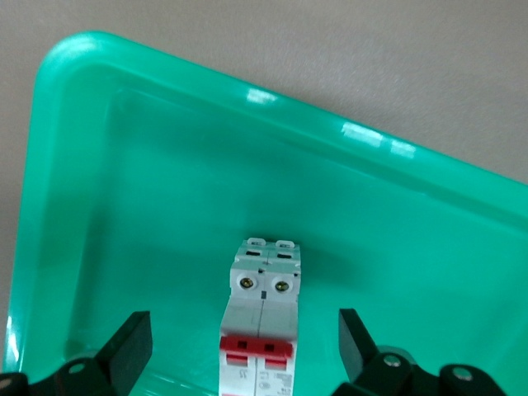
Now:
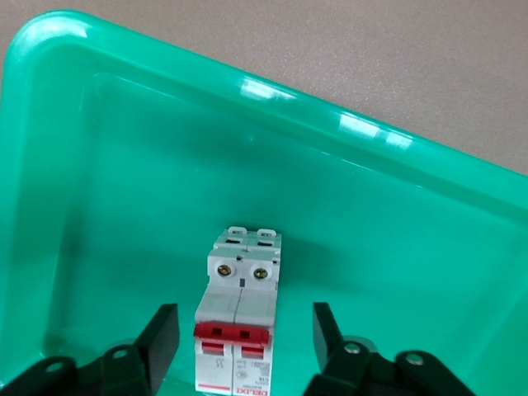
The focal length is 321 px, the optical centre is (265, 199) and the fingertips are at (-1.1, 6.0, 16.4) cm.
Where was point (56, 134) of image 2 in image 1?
[81, 148]
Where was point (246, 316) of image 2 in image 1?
[270, 329]
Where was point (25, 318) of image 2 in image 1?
[49, 324]
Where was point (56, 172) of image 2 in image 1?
[81, 182]
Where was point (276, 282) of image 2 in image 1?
[297, 294]
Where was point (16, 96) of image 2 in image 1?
[46, 113]
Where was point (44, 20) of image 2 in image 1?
[73, 41]
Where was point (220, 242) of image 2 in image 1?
[241, 255]
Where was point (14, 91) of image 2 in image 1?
[43, 109]
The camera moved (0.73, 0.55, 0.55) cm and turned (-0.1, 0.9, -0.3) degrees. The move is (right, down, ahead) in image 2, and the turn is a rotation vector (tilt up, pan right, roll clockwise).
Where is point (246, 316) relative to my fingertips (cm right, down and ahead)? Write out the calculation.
Match in image 1: (270, 329)
Lens distortion: small
With the camera's turn undone = (270, 329) rotated by (0.1, -0.9, 0.3) degrees = (264, 328)
Shift in x = 264 - 246 = 18 px
Pixels from centre = 264 - 265 = -1 px
Depth = (focal length * move right - pixels from centre * move ahead) / shift = (321 * 0.73 - (-1) * 0.55) / 18 = (234.33 - (-0.55)) / 18 = 234.88 / 18 = 13.0 cm
Right of the camera = (x - centre x) * depth / focal length = (246 - 265) * 13.0 / 321 = -0.8 cm
Down from the camera = (y - centre y) * depth / focal length = (316 - 199) * 13.0 / 321 = 4.7 cm
From the fingertips = (right, down, depth) - fingertips = (-0.8, 4.7, 13.0) - (-1.1, 6.0, 16.4) = (0.3, -1.3, -3.4) cm
If I closed now, would that point be between the fingertips? maybe
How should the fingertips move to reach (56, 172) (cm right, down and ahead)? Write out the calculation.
Match in image 1: (81, 182)
Lens distortion: small
With the camera's turn undone = (81, 182) rotated by (0.1, -0.9, 0.3) degrees = (74, 180)
Shift in x = 74 - 56 = 18 px
Pixels from centre = 74 - 265 = -191 px
Depth = (focal length * move right - pixels from centre * move ahead) / shift = (321 * 0.73 - (-191) * 0.55) / 18 = (234.33 - (-105.05)) / 18 = 339.38 / 18 = 18.9 cm
Right of the camera ≈ -12.5 cm
Down from the camera ≈ -1.6 cm
From the fingertips = (right, down, depth) - fingertips = (-12.5, -1.6, 18.9) - (-1.1, 6.0, 16.4) = (-11.4, -7.6, 2.5) cm
If I closed now, would that point be between the fingertips? no
